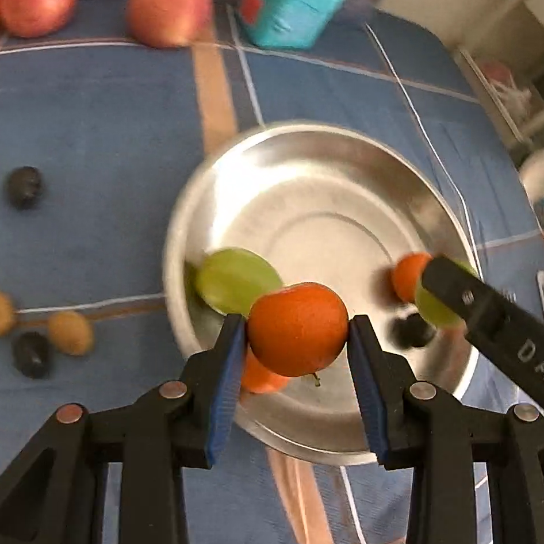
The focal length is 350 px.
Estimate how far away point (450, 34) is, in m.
0.529
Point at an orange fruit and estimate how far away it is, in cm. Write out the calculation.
Position in the image: (298, 324)
Edges: (250, 344), (347, 316)
Size in pixels = √((347 - 250)² + (344 - 316)²) = 101 px
Actual size ≈ 3.4 cm
Depth = focal length · actual size / size in pixels = 350 · 3.4 / 101 = 11.8 cm
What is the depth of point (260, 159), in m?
0.235
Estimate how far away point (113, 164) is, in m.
0.207
